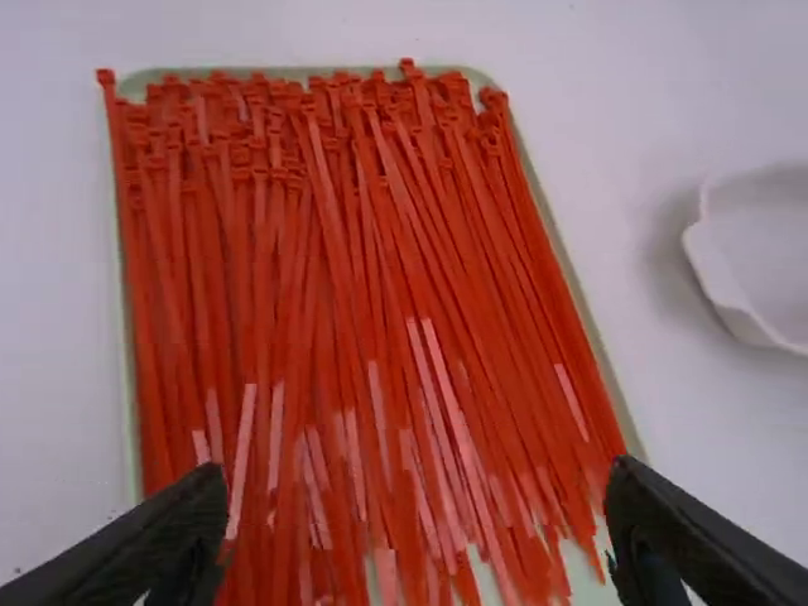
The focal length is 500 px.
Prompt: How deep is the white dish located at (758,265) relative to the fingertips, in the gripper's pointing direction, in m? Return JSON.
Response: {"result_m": 0.276}

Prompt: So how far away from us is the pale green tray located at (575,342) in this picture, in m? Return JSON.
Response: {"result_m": 0.300}

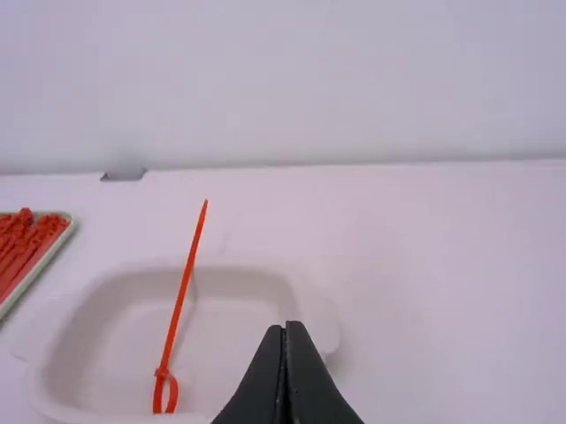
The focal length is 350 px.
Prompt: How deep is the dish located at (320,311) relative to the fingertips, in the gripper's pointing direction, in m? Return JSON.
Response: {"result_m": 0.150}

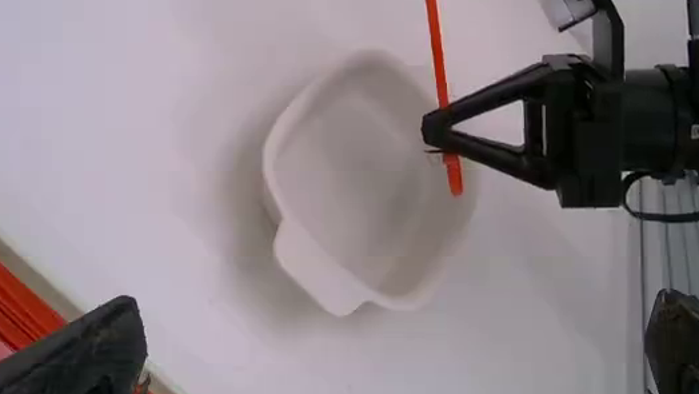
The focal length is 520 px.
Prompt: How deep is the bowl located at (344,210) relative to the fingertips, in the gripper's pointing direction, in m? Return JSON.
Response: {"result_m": 0.229}

